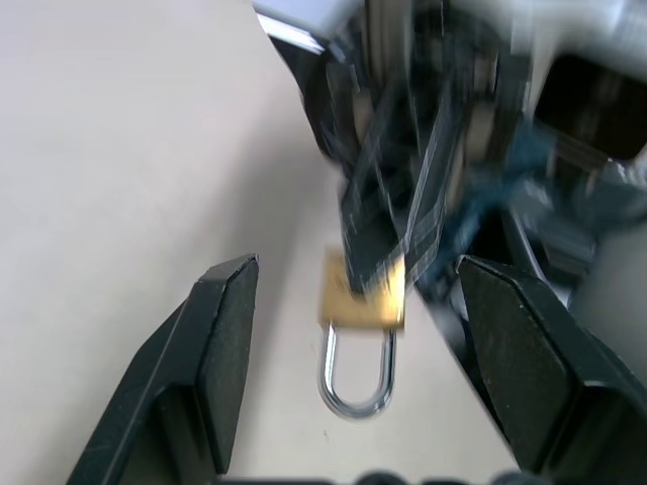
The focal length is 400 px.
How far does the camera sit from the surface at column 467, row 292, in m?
0.105 meters
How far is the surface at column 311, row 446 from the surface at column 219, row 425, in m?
0.121 meters
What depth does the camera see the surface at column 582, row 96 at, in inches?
5.1 inches
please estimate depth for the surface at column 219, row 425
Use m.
0.069 meters
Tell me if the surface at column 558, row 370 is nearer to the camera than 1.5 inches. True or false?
false
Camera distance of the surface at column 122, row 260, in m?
0.200 meters
